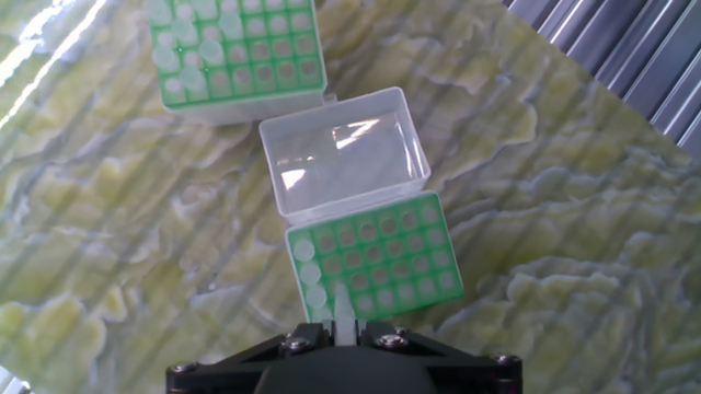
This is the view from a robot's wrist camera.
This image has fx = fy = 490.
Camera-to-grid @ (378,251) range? 381 mm.
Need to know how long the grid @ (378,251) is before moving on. 121 mm.
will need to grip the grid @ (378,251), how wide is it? 82 mm.
